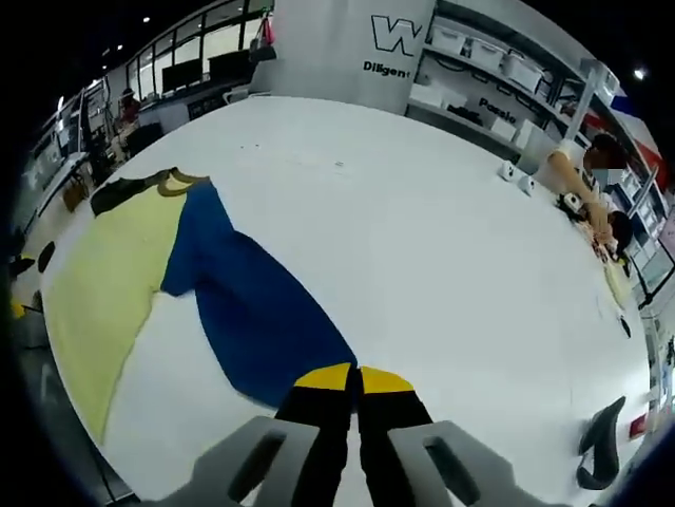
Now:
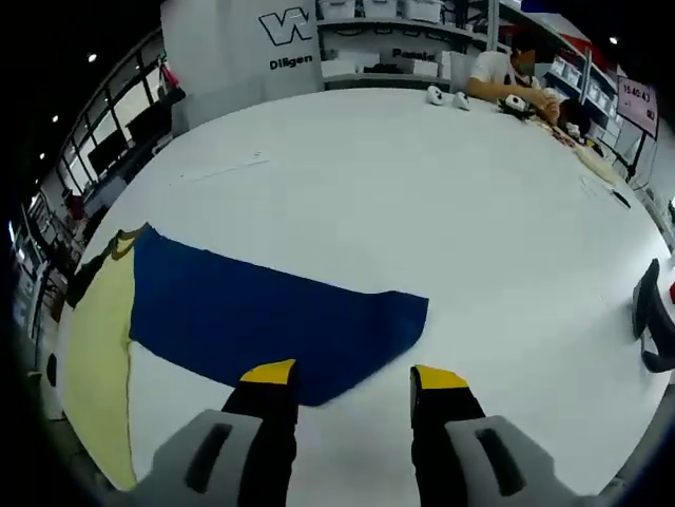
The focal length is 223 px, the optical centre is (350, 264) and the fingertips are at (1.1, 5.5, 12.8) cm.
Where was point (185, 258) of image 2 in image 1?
[231, 235]
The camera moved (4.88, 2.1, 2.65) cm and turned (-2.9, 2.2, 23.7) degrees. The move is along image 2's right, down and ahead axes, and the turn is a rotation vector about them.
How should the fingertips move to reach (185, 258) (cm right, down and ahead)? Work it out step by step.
Match in image 1: (231, 235)
Lens distortion: too large to triangulate
Depth ≈ 21.2 cm
Right of the camera ≈ -19.8 cm
Down from the camera ≈ -0.8 cm
From the fingertips = (right, down, depth) − fingertips = (-19.8, -0.8, 21.2) − (1.1, 5.5, 12.8) = (-20.9, -6.3, 8.4) cm
Is that point where the fingertips would close? no
